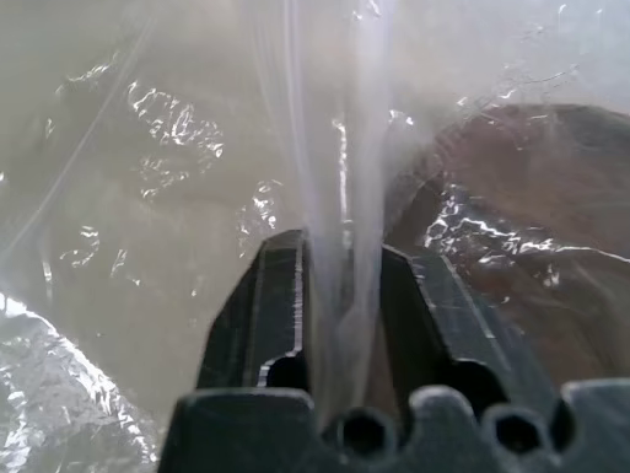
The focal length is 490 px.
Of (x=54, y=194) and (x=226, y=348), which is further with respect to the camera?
(x=54, y=194)

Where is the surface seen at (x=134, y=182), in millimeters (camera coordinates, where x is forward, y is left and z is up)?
(142, 53, 16)

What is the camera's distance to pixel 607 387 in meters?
0.06

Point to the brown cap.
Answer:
(559, 218)

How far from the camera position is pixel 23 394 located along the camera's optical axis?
123 mm

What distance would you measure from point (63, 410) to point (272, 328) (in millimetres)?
88

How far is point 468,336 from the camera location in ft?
0.23

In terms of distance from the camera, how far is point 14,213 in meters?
0.13

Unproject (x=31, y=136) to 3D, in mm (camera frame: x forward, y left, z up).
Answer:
(138, 83, 29)

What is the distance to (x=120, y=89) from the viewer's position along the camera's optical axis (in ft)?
0.48

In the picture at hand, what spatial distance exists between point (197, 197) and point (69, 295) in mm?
45

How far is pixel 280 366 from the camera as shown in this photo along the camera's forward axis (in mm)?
66

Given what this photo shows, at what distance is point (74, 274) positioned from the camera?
0.13 metres

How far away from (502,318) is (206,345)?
0.148ft

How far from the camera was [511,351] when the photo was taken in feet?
0.22

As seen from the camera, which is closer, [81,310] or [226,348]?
[226,348]

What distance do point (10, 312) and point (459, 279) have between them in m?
0.12
